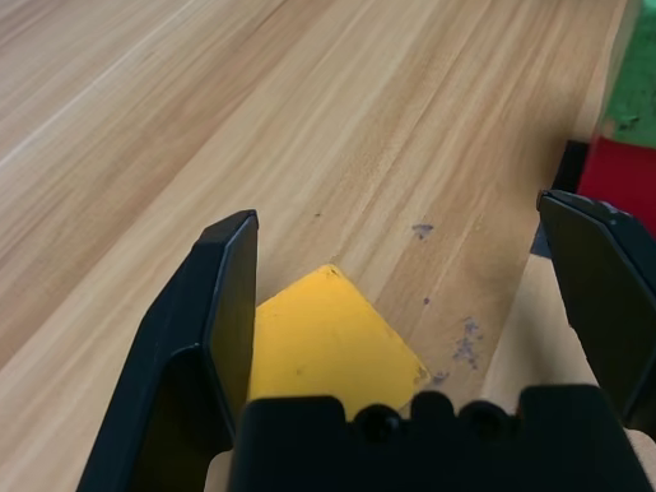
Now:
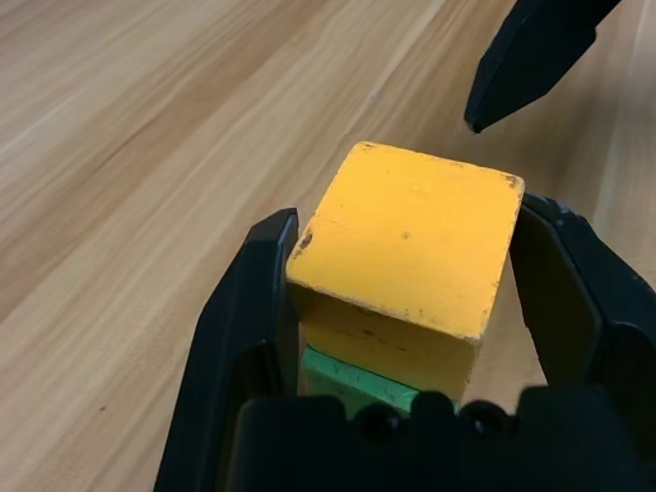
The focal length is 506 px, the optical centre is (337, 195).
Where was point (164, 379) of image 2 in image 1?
[375, 186]
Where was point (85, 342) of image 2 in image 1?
[283, 164]
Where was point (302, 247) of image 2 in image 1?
moved
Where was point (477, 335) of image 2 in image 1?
moved
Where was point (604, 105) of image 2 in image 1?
out of view
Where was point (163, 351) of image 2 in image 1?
[366, 164]
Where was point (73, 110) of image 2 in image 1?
out of view
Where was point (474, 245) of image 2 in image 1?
out of view
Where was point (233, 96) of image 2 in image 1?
out of view
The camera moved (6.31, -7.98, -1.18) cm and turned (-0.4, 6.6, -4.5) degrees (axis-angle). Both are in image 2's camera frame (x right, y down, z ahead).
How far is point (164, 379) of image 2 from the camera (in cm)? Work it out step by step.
In image 1: (375, 186)
Lens distortion: small
With the camera's turn undone = (375, 186) rotated by (0.4, -6.6, 4.5) degrees = (317, 183)
Shift in y = 183 - 379 = -196 px
Pixels from centre = 183 - 195 = -12 px
Depth = (focal length · move down - pixels from centre · move ahead) / shift = (506 · (-7.98) - (-12) · (-1.18)) / (-196) = (-4037.88 - 14.16) / (-196) = -4052.04 / (-196) = 20.7 cm
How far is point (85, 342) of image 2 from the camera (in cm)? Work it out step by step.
In image 1: (283, 164)
Lens distortion: small
With the camera's turn undone = (283, 164) rotated by (0.4, -6.6, 4.5) degrees = (226, 153)
Shift in y = 153 - 342 = -189 px
Pixels from centre = 153 - 195 = -42 px
Depth = (focal length · move down - pixels from centre · move ahead) / shift = (506 · (-7.98) - (-42) · (-1.18)) / (-189) = (-4037.88 - 49.56) / (-189) = -4087.44 / (-189) = 21.6 cm
